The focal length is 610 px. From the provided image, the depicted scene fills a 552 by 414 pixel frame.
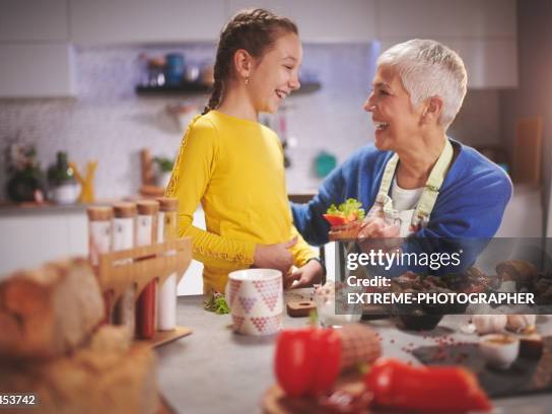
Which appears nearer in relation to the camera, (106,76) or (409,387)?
(409,387)

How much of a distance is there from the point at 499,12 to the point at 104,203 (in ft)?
9.83

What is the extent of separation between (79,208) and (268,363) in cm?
302

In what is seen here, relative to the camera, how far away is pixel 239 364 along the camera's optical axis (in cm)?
109

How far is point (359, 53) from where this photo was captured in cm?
456

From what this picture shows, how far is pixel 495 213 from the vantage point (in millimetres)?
1833

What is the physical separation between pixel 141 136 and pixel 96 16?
90cm

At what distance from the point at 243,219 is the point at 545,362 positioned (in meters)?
0.99

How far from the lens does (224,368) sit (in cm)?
107

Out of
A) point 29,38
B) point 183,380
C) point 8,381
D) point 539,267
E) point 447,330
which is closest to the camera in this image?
point 8,381

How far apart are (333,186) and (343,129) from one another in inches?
98.5

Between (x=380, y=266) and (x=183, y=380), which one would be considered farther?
(x=380, y=266)

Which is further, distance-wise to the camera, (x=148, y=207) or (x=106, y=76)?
(x=106, y=76)

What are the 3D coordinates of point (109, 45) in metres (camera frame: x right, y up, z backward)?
(-1.13, 1.10, -4.16)

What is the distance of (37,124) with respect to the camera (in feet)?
14.3

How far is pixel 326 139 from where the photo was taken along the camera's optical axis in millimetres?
4611

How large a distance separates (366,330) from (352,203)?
2.48 ft

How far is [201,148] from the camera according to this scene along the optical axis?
5.71ft

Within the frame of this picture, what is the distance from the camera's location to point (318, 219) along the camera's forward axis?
2.16m

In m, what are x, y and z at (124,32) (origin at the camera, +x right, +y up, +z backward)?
(-0.98, 1.12, -3.94)

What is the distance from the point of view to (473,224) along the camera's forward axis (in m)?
1.79

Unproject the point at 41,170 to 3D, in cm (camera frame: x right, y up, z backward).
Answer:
(-166, 26, -434)

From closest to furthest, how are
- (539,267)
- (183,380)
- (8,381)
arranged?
1. (8,381)
2. (183,380)
3. (539,267)
